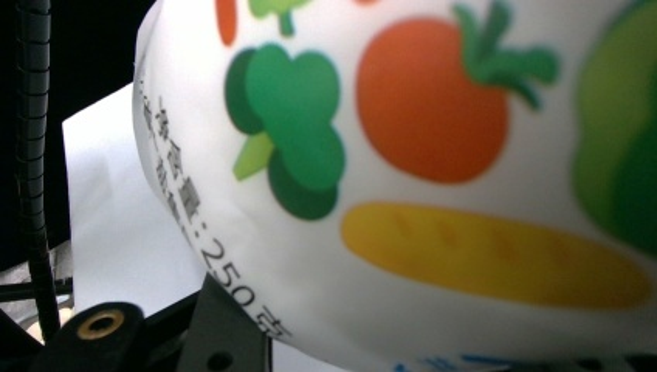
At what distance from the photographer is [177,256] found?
0.553 ft

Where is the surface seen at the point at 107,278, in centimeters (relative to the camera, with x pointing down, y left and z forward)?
(4.8, 11.3, 17.2)

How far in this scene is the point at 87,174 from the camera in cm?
24.7

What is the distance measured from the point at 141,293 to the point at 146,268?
14mm

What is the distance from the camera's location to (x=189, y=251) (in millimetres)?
168

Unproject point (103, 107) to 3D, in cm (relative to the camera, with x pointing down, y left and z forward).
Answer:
(-7.5, 21.7, 32.3)

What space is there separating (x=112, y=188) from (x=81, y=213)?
0.023 m

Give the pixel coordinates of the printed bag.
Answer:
(434,155)

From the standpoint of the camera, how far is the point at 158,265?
168mm

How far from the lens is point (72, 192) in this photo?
0.774ft

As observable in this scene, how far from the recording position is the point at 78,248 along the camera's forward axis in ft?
0.638

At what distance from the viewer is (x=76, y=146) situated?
283mm

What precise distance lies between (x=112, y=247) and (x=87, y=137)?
154mm

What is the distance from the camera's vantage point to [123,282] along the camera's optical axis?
0.546 feet
